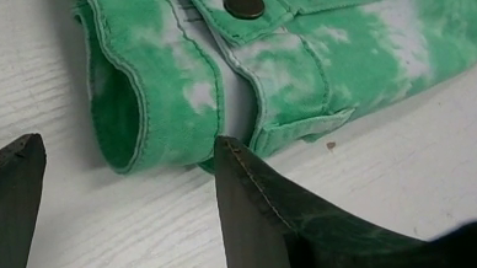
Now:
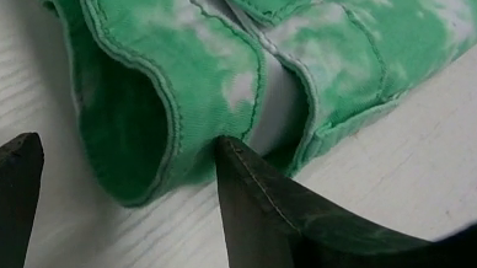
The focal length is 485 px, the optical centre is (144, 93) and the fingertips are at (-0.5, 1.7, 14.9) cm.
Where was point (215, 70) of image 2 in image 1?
[178, 78]
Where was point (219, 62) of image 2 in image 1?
[182, 73]
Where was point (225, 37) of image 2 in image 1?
[193, 56]
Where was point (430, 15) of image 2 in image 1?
[385, 53]
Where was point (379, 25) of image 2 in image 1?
[332, 55]
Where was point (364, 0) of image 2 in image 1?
[325, 35]
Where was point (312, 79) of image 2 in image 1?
[261, 87]
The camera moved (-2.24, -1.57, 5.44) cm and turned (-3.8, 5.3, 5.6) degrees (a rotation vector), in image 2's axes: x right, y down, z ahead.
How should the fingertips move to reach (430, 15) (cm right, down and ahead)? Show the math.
In image 1: (385, 53)
Lens distortion: small
With the camera's turn undone = (385, 53) rotated by (3.8, -5.3, -5.6) degrees = (327, 2)
Parallax in x = 327 - 430 = -103 px
Pixels from centre = 327 - 144 = 183 px
Depth = (focal length · move right - pixels from centre · move ahead) / parallax = (485 · (-2.24) - 183 · 5.44) / (-103) = (-1086.4 - 995.52) / (-103) = -2081.92 / (-103) = 20.2 cm
Right of the camera ≈ 12.1 cm
Down from the camera ≈ -3.3 cm
Offset = (right, down, depth) - fingertips = (12.1, -3.3, 20.2) - (-0.5, 1.7, 14.9) = (12.6, -5.0, 5.3) cm
Between the fingers? no
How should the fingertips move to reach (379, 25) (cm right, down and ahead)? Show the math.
In image 1: (332, 55)
Lens distortion: small
With the camera's turn undone = (332, 55) rotated by (3.8, -5.3, -5.6) degrees = (277, 8)
Parallax in x = 277 - 379 = -102 px
Pixels from centre = 277 - 144 = 133 px
Depth = (focal length · move right - pixels from centre · move ahead) / parallax = (485 · (-2.24) - 133 · 5.44) / (-102) = (-1086.4 - 723.52) / (-102) = -1809.92 / (-102) = 17.7 cm
Right of the camera = (x - centre x) · depth / focal length = (379 - 144) · 17.7 / 485 = 8.6 cm
Down from the camera = (y - centre y) · depth / focal length = (25 - 93) · 17.7 / 485 = -2.5 cm
Offset = (right, down, depth) - fingertips = (8.6, -2.5, 17.7) - (-0.5, 1.7, 14.9) = (9.1, -4.2, 2.8) cm
Between the fingers? no
